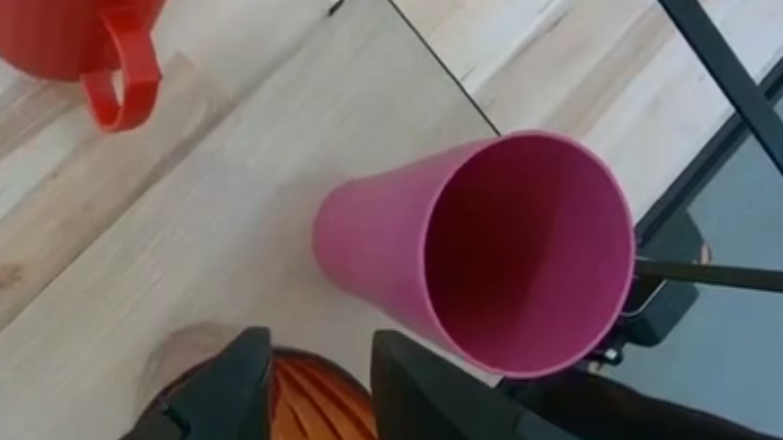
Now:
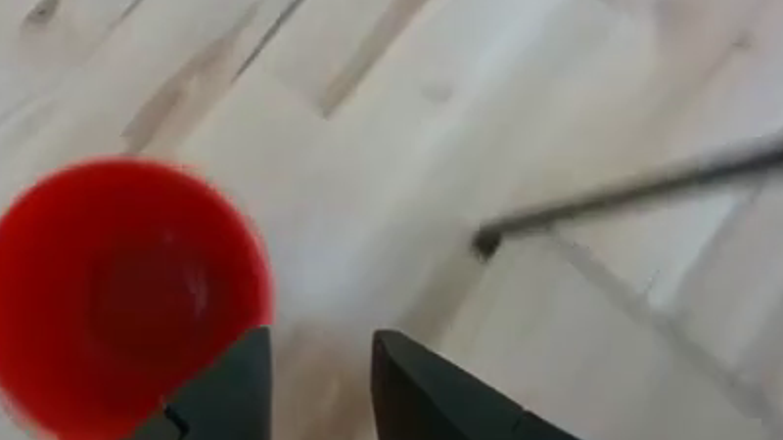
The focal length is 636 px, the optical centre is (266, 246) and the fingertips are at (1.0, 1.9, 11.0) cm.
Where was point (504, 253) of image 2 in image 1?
[341, 9]
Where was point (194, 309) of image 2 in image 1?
out of view
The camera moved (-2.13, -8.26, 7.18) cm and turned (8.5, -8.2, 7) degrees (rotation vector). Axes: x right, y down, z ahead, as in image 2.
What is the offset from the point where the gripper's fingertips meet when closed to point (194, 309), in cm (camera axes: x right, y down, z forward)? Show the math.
In image 1: out of view, so can't triangulate
Depth ≈ 26.0 cm
Right of the camera = (x − centre x) × depth / focal length = (194 − 266) × 26.0 / 636 = -2.9 cm
Down from the camera = (y − centre y) × depth / focal length = (309 − 246) × 26.0 / 636 = 2.6 cm
From the fingertips = (right, down, depth) − fingertips = (-2.9, 2.6, 26.0) − (1.0, 1.9, 11.0) = (-3.9, 0.7, 15.0) cm
Between the fingers? no
